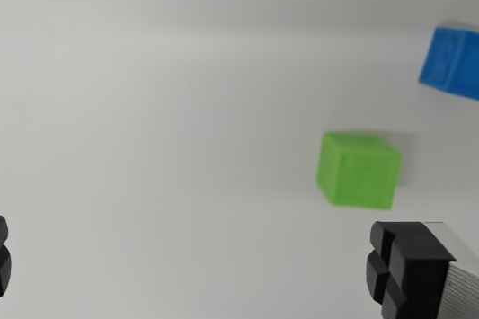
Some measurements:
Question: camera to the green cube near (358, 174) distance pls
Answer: Roughly 40.6 centimetres.

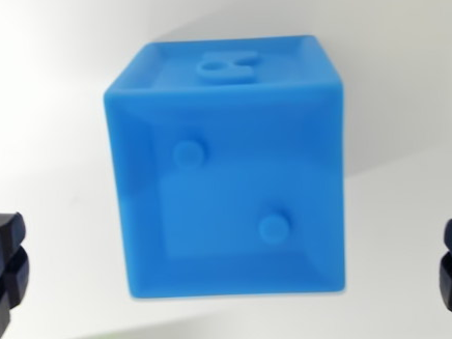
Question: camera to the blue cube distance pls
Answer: Roughly 11.5 centimetres.

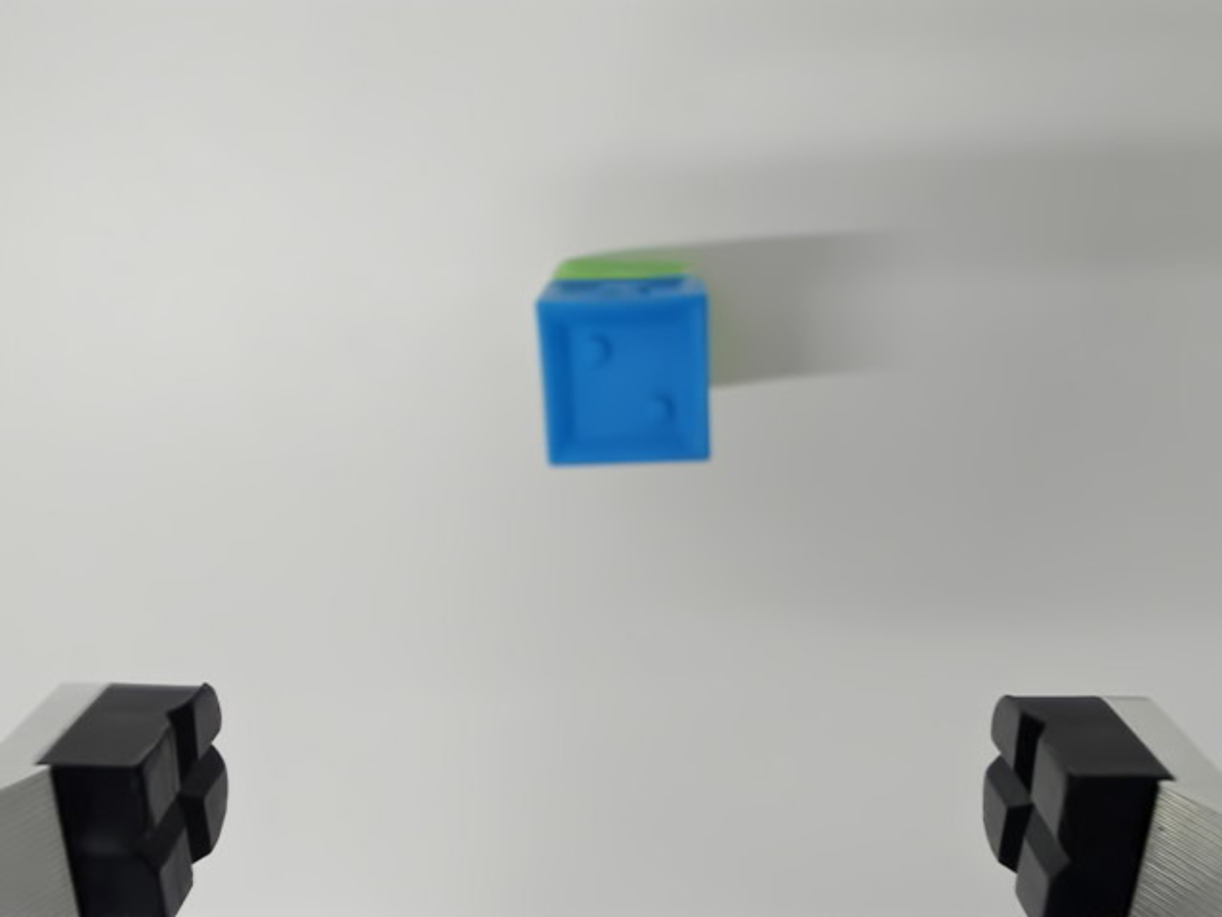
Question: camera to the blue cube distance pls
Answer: Roughly 30.4 centimetres.

